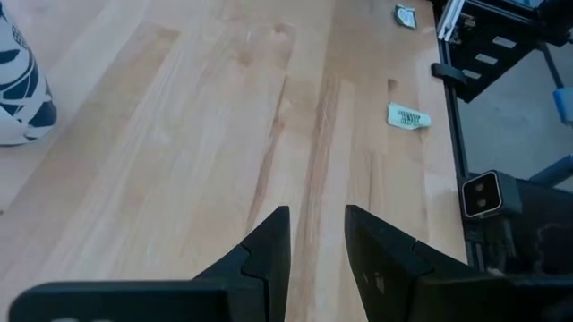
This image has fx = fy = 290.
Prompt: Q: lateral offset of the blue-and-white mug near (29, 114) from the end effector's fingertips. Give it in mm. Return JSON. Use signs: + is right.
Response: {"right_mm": -221}

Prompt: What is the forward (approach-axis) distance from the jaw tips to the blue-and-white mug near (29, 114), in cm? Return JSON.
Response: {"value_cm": 13.5}

